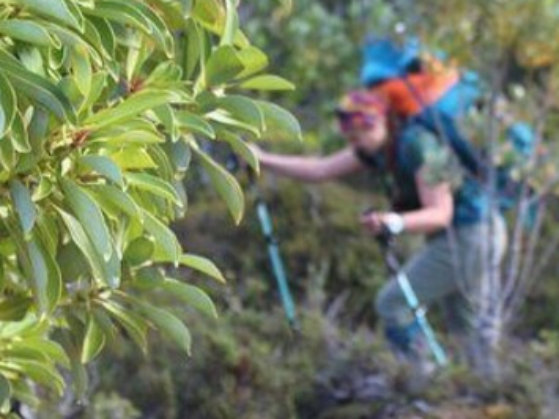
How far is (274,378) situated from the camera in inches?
258

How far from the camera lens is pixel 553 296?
12.5 metres

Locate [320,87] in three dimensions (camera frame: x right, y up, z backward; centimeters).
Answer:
(24, 72, -1023)

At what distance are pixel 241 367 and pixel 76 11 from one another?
165 inches

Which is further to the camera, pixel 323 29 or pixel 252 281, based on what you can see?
pixel 323 29

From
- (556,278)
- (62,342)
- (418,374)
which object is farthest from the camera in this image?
(556,278)

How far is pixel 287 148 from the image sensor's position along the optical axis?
1126 cm

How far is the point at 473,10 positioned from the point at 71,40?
4.78 m

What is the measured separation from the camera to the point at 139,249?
8.71 feet

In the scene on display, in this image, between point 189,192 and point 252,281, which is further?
point 189,192

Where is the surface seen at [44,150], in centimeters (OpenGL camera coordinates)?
(-31, 8, -236)

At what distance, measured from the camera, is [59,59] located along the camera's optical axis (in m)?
2.36

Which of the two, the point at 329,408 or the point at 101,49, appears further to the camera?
the point at 329,408

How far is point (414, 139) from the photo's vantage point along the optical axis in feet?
23.4

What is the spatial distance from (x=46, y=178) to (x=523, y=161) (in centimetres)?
489

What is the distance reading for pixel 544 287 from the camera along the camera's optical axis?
1253 cm

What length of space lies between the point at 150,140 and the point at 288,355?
486cm

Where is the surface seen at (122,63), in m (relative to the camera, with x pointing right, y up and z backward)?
(-0.24, 0.23, -2.72)

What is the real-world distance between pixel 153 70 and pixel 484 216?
4.47 metres

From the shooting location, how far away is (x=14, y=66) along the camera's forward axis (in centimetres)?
220

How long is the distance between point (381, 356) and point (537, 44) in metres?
1.40

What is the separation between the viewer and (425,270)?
7.61 m

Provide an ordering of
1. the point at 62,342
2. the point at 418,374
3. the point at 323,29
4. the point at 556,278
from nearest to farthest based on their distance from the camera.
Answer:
1. the point at 62,342
2. the point at 418,374
3. the point at 323,29
4. the point at 556,278
